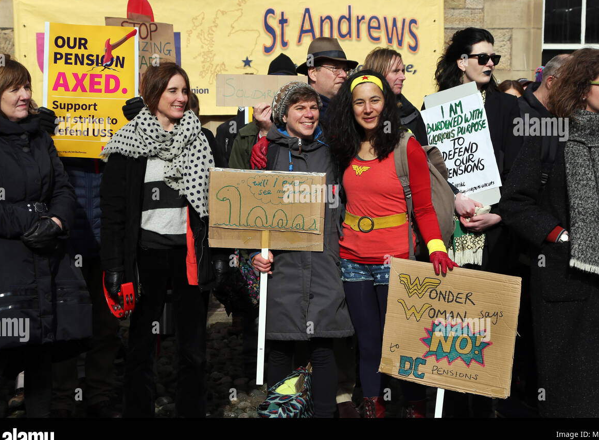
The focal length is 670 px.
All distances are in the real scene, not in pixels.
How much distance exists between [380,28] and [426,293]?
4467mm

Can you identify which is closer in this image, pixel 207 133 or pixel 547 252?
pixel 547 252

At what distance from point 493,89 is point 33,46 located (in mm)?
5287

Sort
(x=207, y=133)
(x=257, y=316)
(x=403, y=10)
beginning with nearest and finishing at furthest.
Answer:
(x=207, y=133), (x=257, y=316), (x=403, y=10)

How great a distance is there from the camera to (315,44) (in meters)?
5.22

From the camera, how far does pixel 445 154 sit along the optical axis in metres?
4.22

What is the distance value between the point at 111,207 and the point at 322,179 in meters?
1.24

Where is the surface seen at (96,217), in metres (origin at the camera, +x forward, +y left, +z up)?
(4.62, 1.39, 0.02)

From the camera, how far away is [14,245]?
3741 mm

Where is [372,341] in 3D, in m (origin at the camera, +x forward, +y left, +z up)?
(3.80, -0.41, -0.69)

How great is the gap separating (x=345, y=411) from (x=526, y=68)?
17.0ft

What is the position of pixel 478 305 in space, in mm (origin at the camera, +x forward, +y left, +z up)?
(3412, -916, -436)

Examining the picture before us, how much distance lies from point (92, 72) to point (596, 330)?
359 cm

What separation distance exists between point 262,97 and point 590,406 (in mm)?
3075

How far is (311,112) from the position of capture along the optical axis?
3.91 metres

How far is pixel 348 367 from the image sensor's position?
4.56 meters

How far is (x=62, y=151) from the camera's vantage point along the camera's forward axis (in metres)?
4.54

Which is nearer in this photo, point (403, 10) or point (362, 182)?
point (362, 182)

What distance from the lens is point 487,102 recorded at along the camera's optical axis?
419cm

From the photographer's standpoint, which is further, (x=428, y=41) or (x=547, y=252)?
(x=428, y=41)

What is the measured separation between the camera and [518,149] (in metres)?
4.07

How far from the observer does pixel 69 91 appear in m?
4.66

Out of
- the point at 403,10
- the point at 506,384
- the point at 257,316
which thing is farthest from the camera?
the point at 403,10
